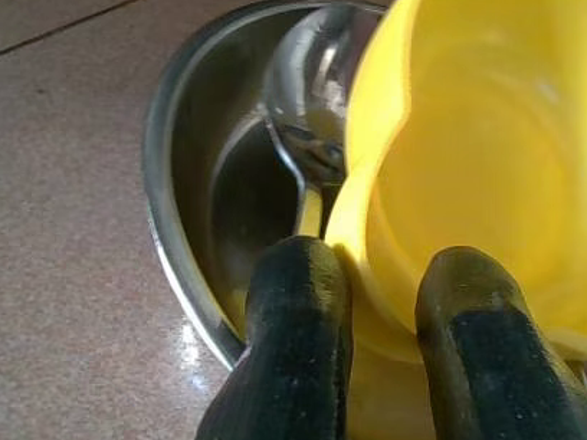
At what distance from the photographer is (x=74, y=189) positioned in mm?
156

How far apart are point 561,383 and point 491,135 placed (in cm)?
11.6

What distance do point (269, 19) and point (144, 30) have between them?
50 millimetres

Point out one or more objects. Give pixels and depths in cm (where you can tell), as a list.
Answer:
- metal spoon (307,166): 15.2 cm
- steel bowl (192,209)

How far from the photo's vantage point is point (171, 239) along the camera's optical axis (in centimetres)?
13.2

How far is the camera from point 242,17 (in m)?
0.173

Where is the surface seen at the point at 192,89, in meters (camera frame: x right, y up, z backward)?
(-0.027, 0.035, -0.160)

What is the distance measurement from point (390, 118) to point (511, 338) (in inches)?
2.18

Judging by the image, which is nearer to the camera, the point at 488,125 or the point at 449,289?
the point at 449,289

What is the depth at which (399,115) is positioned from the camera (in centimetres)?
10.8

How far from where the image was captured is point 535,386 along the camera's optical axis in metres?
0.061

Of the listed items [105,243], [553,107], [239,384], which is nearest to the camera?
[239,384]

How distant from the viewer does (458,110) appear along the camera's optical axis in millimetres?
163

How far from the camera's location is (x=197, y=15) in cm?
21.5

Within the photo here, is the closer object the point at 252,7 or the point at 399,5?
the point at 399,5

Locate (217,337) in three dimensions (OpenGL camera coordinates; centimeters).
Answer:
(-1.6, -2.5, -12.2)

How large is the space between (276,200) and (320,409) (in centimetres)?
10.7

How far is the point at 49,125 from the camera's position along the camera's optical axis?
0.542ft
